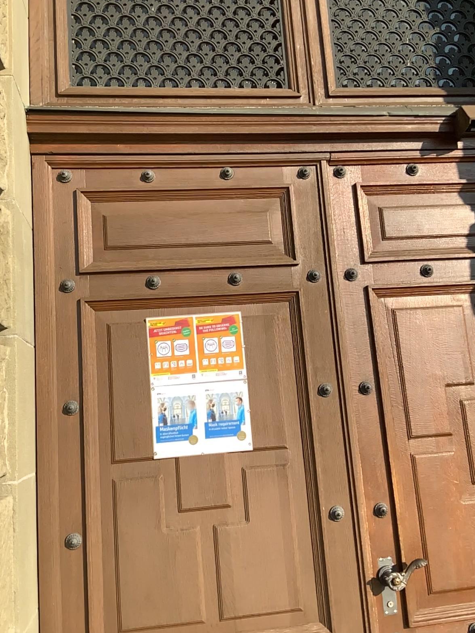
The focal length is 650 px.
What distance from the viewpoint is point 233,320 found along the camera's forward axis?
286cm

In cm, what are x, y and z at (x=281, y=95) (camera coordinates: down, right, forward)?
(-105, 21, 303)

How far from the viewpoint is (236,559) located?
8.91 feet

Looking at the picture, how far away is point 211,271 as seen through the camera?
9.44 ft

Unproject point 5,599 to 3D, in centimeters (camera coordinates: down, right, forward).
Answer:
(86, -71, 201)

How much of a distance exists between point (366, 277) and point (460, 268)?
0.48 metres

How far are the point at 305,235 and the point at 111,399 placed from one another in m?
1.13

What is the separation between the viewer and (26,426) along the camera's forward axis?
238 centimetres

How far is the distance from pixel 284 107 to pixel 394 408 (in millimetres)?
1474

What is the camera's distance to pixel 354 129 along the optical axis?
302cm

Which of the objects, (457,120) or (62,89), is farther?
(457,120)

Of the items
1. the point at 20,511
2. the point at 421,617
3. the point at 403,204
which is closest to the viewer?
the point at 20,511

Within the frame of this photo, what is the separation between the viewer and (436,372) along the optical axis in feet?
9.76

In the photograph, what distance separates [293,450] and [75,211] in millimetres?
1422

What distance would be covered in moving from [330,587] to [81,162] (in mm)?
2114

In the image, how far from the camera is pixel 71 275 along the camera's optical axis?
9.14ft

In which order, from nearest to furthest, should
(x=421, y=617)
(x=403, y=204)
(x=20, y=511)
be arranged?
1. (x=20, y=511)
2. (x=421, y=617)
3. (x=403, y=204)

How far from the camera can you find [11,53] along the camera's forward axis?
8.03 feet

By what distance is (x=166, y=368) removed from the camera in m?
2.79

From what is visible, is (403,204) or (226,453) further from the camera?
(403,204)

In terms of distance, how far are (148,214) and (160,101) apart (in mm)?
514

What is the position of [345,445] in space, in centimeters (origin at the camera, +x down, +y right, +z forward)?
(56, 47, 285)
